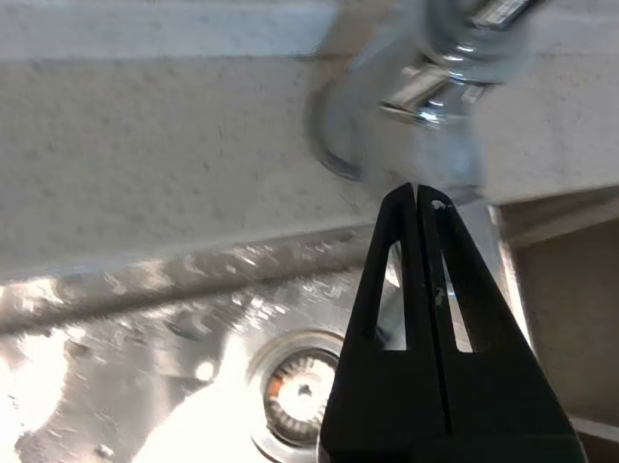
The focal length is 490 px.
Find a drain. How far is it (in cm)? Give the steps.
Location: (294, 364)
Edge pixels: (272, 459), (301, 332)
Apparent span = √((301 − 272)² + (459 − 332)²) = 130 px
Actual span ≈ 11.6 cm
Distance from the camera = focal length × actual span / apparent span = 490 × 11.6 / 130 = 43.7 cm
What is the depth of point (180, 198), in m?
0.24
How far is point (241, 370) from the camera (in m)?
0.45
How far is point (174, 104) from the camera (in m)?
0.24
